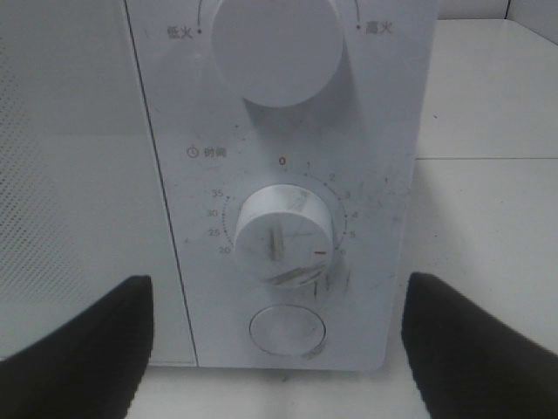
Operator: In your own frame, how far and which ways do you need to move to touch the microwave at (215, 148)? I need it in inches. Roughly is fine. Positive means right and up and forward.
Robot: -1, 1, 2
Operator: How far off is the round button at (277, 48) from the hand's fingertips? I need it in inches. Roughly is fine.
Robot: 3
